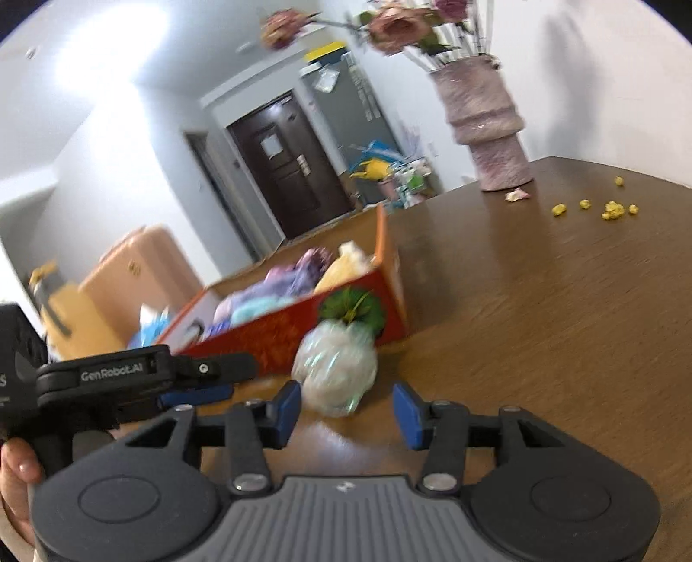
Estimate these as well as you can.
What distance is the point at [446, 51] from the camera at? The range from the camera to the point at [446, 51] is 0.374 m.
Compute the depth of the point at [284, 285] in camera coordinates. The z-distance from the camera to the point at [284, 285] is 0.431 m.
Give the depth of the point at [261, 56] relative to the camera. Relative to the camera, the point at [261, 56] sits at a depth of 3.179 m.
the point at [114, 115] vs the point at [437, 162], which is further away Comparing the point at [114, 115] with the point at [437, 162], the object at greater depth is the point at [114, 115].
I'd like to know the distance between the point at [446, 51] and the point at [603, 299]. The direct distance between the point at [446, 51] and the point at [603, 299] works out to 0.452 m.
